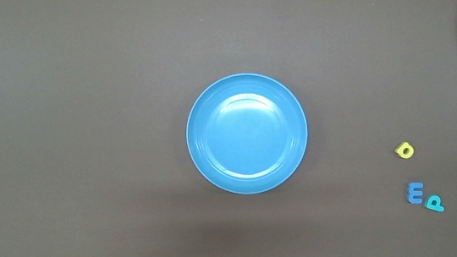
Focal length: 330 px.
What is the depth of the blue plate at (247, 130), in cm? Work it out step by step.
Real size ≈ 19.7 cm
Edge pixels: (246, 73), (246, 193)
Apparent size = 193 − 73 = 120 px
Depth = focal length × real size / apparent size = 330 × 19.7 / 120 = 54.2 cm
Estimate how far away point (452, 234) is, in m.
0.576
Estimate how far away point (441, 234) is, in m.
0.576
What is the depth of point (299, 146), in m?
0.545
